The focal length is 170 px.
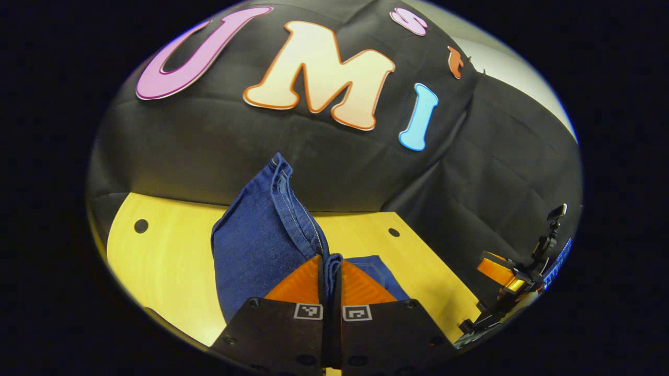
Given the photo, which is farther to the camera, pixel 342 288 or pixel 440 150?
pixel 440 150

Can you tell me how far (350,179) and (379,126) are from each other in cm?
20.7

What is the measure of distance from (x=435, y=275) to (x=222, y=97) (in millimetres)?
838

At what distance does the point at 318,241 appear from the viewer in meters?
0.156

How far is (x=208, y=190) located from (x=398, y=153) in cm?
60.5

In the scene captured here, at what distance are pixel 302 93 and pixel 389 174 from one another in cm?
43.3

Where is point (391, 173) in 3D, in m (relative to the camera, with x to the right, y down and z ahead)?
(0.213, -0.075, 0.592)

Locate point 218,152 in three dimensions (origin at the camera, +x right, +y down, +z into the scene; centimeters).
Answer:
(-26.1, -9.9, 30.3)

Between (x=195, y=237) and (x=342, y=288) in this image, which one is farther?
(x=195, y=237)

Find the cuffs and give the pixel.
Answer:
(282, 209)

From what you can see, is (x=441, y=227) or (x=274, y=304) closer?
(x=274, y=304)

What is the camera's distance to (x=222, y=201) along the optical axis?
1.299 feet

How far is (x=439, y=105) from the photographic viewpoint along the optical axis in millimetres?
481

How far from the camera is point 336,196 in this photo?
0.551m

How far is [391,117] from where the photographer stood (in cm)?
42.6

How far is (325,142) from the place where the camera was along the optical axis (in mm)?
399

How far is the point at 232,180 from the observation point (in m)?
0.366

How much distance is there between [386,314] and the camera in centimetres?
5.4
